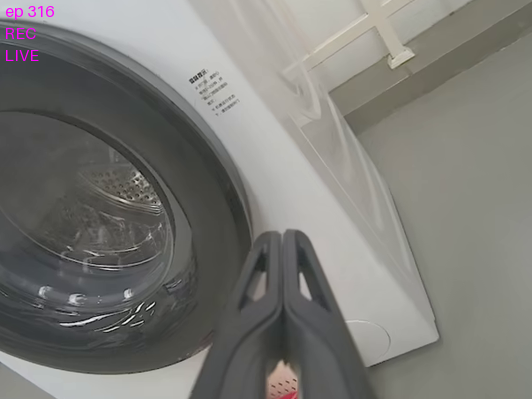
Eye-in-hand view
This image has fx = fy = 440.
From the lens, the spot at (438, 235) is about 0.824 metres away.
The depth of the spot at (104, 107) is 0.422 metres.
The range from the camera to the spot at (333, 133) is 0.721 metres.
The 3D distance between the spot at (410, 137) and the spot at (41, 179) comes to 0.922 metres.
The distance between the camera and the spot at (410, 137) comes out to 1.164 metres.
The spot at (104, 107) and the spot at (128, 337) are 0.350 metres apart.
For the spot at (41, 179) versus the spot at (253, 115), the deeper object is the spot at (41, 179).
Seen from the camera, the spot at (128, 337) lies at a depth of 0.617 metres.
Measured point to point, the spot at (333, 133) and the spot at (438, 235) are 0.300 metres apart.
